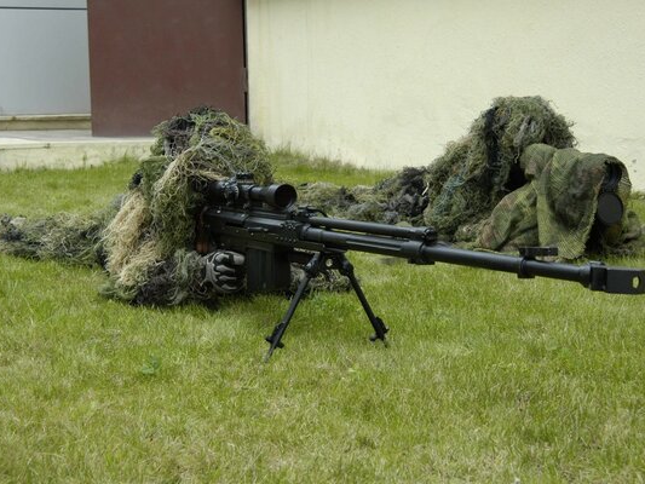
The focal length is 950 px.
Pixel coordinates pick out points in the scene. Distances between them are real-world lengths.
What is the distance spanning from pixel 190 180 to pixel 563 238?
288 centimetres

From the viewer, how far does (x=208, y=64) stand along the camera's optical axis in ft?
51.0

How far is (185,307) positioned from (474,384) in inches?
84.0

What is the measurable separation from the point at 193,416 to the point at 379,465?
92cm

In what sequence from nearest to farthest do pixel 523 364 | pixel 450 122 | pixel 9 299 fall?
pixel 523 364
pixel 9 299
pixel 450 122

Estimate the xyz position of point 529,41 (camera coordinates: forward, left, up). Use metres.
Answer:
(10.68, -2.33, 2.25)

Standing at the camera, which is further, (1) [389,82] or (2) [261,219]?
(1) [389,82]

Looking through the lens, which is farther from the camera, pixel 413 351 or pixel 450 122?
pixel 450 122

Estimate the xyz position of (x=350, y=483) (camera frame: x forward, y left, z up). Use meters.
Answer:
(3.48, -0.10, -0.89)

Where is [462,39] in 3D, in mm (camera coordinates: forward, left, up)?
(11597, -1714, 2475)

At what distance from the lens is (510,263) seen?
385cm

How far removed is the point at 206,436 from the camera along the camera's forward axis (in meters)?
3.89

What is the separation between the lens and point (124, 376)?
15.2 ft

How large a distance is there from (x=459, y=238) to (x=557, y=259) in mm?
1051

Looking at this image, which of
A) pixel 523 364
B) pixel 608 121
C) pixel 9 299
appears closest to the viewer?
pixel 523 364

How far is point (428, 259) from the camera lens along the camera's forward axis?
4.25m

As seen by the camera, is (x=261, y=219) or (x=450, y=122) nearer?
(x=261, y=219)

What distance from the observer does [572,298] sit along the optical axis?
19.9 feet

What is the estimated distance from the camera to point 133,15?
49.4 ft

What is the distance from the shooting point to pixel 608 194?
23.1ft

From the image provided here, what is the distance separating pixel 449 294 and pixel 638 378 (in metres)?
1.92

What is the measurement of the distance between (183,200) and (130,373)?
59.7 inches

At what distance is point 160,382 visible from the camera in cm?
454
